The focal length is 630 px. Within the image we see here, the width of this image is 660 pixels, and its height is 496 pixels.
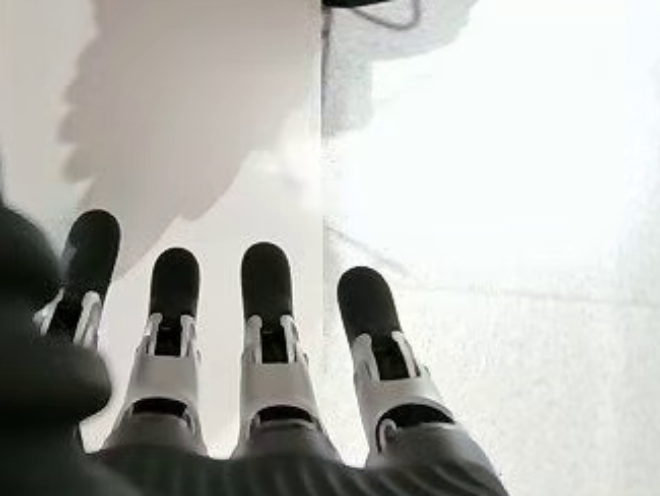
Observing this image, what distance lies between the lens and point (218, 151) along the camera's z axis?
0.291 m

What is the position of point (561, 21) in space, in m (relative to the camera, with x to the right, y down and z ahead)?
(0.188, -0.191, 0.565)

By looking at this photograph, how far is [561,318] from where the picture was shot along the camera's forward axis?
61.6 centimetres

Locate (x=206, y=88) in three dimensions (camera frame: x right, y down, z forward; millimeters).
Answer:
(-52, -69, 266)

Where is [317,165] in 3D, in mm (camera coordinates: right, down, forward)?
(-10, -72, 567)

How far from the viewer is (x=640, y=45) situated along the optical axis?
1.854ft

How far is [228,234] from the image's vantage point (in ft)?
1.036

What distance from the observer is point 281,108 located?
0.420 metres

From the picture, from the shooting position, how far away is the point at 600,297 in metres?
0.611

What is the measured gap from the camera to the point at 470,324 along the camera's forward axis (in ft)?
2.042

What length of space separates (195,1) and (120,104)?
0.264 feet

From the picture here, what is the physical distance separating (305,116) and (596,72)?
244 millimetres

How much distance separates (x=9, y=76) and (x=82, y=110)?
0.116ft

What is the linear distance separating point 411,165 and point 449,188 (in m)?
0.038

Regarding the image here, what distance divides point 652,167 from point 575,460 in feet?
0.812

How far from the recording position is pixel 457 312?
2.039 ft

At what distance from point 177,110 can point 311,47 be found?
0.297 meters

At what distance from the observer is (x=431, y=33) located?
0.572 meters
